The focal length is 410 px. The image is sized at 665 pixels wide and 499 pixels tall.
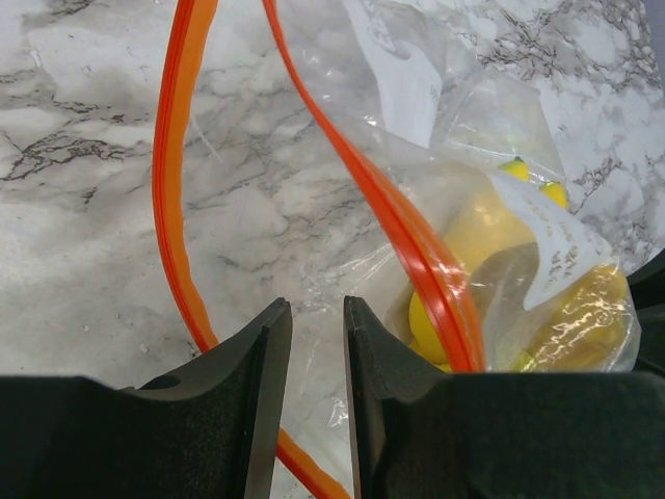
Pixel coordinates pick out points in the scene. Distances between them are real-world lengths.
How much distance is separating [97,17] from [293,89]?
3.67 inches

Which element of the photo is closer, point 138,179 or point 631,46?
point 138,179

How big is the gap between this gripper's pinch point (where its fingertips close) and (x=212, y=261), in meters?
0.067

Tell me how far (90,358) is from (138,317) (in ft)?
0.076

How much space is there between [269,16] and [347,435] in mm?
227

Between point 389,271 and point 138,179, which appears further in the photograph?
point 389,271

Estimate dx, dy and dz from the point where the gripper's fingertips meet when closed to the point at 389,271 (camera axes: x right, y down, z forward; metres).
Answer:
(0.039, -0.008, 0.096)

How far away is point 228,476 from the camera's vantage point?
0.067m

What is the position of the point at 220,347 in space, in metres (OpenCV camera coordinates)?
(-0.027, 0.022, 0.095)

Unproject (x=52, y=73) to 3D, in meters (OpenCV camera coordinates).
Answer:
(-0.114, -0.073, 0.162)

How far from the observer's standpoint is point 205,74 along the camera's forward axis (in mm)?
195

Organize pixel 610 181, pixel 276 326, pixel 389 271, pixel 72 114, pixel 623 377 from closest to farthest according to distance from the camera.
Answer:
pixel 623 377
pixel 276 326
pixel 72 114
pixel 389 271
pixel 610 181

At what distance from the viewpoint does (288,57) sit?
0.710 feet

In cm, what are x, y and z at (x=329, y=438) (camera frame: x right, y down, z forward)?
(-0.3, 9.7, 21.6)

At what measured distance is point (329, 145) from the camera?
23.0 centimetres

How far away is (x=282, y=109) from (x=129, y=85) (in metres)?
0.073

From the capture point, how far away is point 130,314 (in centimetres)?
17.1

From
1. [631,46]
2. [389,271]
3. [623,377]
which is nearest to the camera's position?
[623,377]

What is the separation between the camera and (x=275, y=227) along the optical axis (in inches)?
8.23

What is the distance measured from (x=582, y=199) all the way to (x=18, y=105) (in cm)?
41.1

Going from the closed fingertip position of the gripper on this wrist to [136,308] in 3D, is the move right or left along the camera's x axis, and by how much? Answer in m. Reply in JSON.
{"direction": "left", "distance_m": 0.078}

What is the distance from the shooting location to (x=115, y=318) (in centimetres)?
16.8

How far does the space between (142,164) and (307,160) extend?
8.3cm

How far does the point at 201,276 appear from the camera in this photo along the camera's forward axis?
18.7cm

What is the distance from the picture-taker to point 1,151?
152mm

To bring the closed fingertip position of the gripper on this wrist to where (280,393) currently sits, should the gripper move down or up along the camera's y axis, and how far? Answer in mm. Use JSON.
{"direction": "down", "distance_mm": 22}
